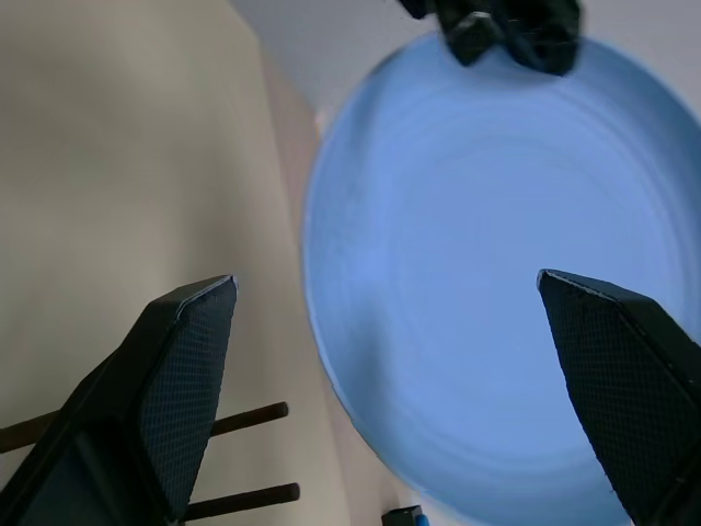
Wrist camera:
Of the point at (632, 389) and the point at (495, 112), which lies nearer to the camera?
That would be the point at (632, 389).

Distance of the point at (449, 274) from camera < 410 mm? (yes/no)
yes

I'd like the distance from the camera to the point at (336, 285).
The camera is 153 mm from the point at (336, 285).

For my depth test, please say which of the point at (159, 479) and the point at (493, 479) is the farther object.
My answer is the point at (493, 479).

